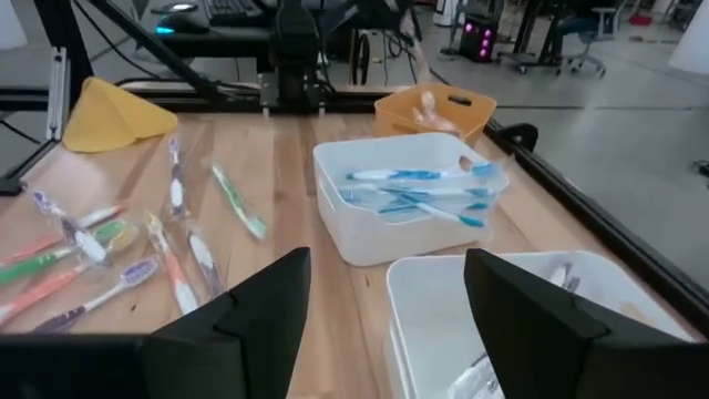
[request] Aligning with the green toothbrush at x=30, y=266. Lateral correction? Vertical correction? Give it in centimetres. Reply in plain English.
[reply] Move 31.9 cm left and 12.2 cm down.
